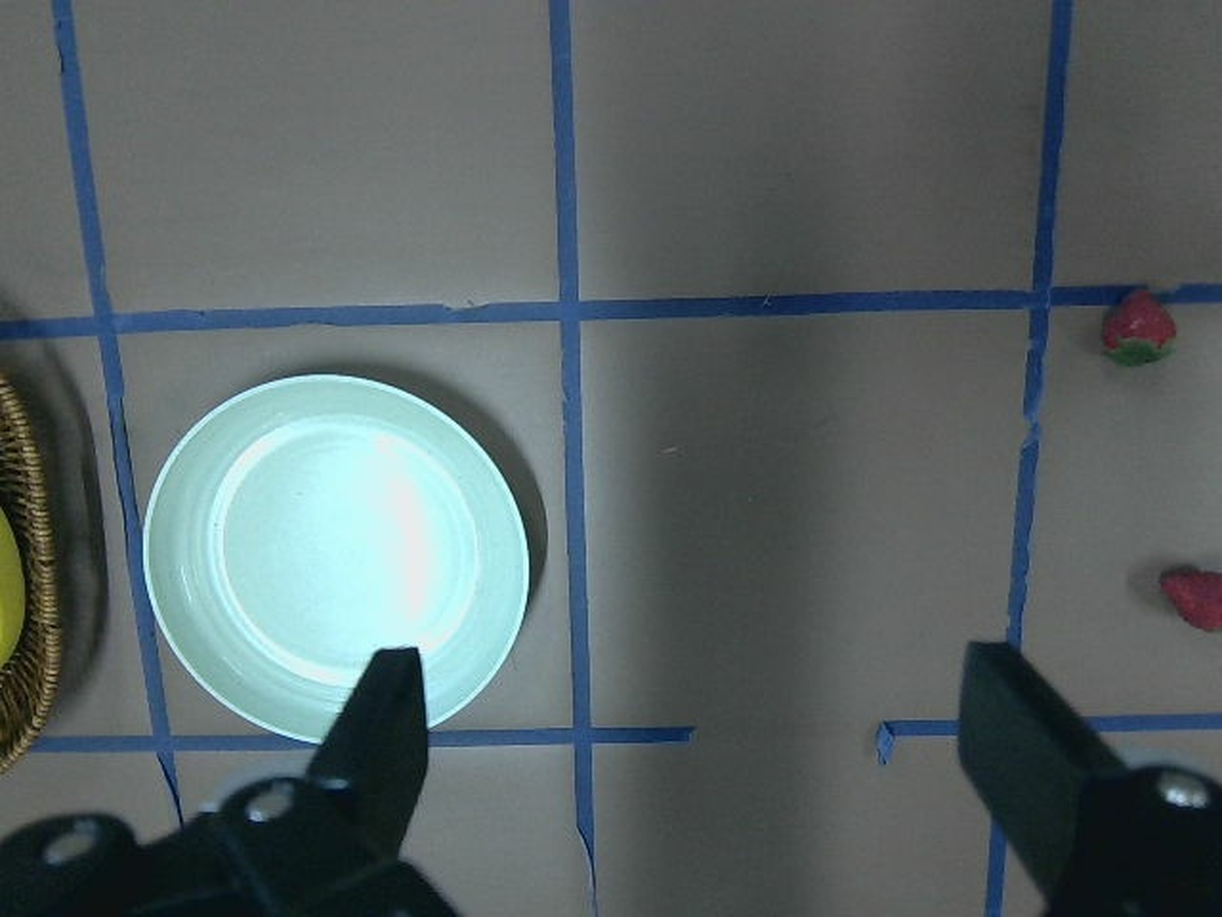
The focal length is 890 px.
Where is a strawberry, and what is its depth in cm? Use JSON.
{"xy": [1138, 329], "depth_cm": 42.7}
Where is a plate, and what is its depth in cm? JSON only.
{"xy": [333, 524], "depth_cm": 47.1}
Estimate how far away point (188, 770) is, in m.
0.508
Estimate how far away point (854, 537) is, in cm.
47.6
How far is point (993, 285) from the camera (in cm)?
44.9
